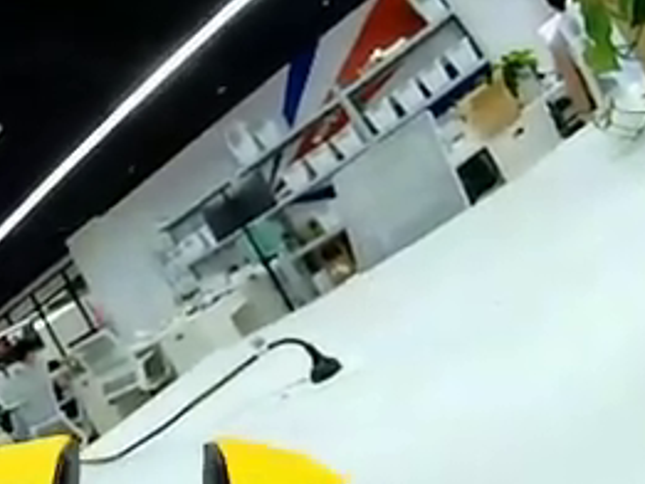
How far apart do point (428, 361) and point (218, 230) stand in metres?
3.803

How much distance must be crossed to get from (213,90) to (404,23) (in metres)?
2.073

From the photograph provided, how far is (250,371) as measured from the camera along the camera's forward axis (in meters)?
0.820

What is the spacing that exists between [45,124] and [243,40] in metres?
2.029

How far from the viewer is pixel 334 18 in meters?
5.173

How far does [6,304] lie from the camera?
4551 millimetres

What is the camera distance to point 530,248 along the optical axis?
21.68 inches

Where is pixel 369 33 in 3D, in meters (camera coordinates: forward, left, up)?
(4.953, -0.571, 2.040)

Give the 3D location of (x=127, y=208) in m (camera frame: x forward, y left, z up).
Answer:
(5.189, 2.042, 0.348)

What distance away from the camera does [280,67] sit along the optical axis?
5474 millimetres

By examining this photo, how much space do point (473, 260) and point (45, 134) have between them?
13.207 feet

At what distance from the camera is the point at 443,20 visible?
4.593 meters

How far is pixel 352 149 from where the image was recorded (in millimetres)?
5136

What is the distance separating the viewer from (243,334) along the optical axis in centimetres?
384.3

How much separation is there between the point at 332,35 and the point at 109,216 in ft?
9.910

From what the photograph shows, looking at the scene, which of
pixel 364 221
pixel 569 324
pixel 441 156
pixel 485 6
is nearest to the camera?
pixel 569 324

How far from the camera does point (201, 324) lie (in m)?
3.448

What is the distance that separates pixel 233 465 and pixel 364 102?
5.183 meters

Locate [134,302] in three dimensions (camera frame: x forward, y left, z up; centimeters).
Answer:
(506.8, 190.0, -64.0)

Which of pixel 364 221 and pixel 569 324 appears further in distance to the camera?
pixel 364 221

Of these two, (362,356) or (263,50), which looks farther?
(263,50)

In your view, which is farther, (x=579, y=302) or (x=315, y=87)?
(x=315, y=87)

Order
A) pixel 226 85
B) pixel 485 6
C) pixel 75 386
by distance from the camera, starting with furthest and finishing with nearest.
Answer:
pixel 226 85, pixel 485 6, pixel 75 386
